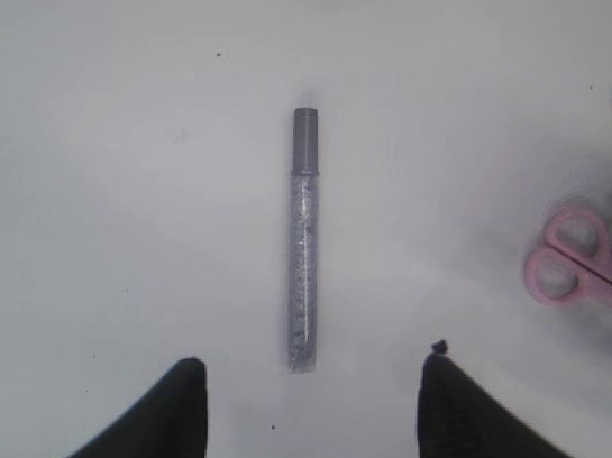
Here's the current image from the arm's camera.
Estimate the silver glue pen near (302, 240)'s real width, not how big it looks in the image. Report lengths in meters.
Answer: 0.014 m.
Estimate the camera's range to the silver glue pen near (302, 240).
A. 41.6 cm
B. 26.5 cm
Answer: B.
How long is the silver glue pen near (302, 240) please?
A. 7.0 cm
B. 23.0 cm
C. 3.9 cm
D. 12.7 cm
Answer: D.
